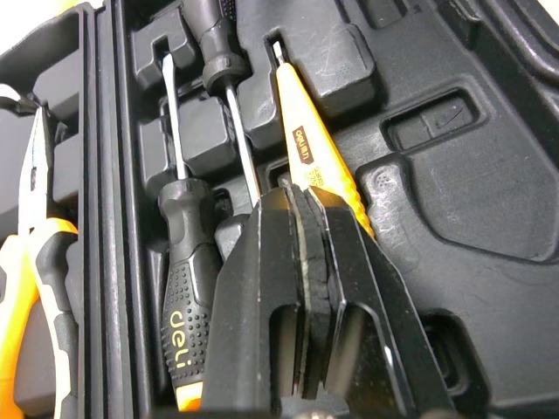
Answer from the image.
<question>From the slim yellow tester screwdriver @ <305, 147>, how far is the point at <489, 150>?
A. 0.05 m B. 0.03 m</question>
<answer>A</answer>
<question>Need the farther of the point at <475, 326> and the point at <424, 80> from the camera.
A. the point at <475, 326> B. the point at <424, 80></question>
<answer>B</answer>
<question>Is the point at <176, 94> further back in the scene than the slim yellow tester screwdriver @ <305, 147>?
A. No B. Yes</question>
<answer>B</answer>
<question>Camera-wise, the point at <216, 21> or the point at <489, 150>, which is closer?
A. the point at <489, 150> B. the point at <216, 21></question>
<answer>A</answer>
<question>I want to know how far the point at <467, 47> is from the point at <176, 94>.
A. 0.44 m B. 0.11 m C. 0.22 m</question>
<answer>B</answer>
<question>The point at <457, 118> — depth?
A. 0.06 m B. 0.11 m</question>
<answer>B</answer>
